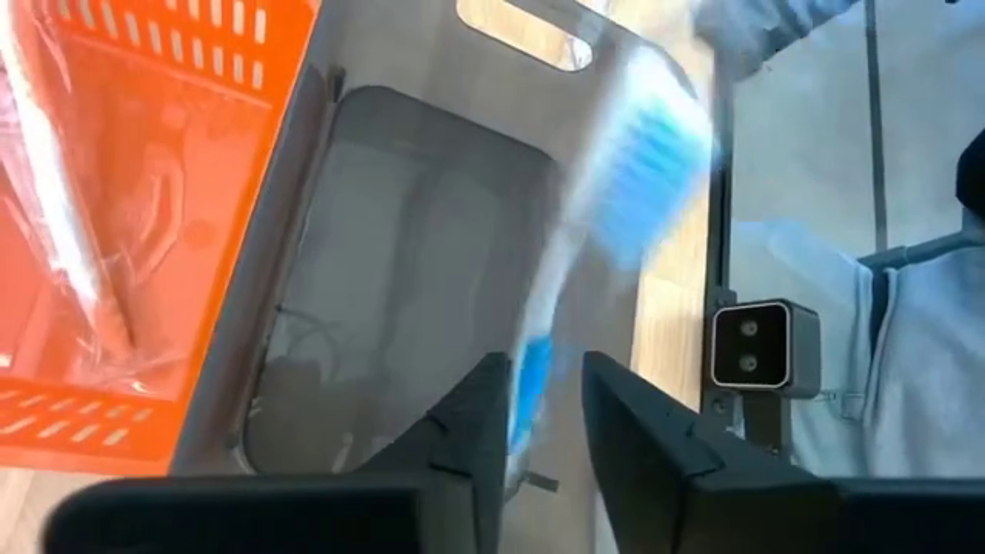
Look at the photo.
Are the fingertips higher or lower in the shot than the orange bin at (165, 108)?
lower
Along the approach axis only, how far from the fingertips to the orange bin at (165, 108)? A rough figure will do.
approximately 10 cm
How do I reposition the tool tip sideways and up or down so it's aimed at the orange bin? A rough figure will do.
14 cm left / 5 cm up
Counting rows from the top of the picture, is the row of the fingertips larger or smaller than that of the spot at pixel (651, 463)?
smaller
